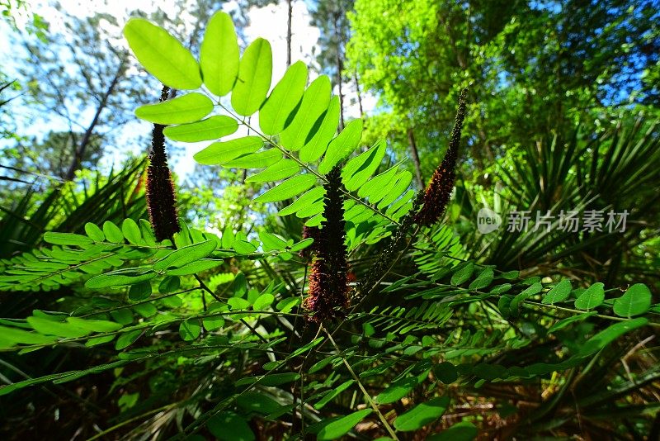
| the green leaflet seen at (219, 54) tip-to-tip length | 3.9 cm |
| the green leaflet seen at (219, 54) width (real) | 1.8 cm |
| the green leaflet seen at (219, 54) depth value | 18.0 cm |
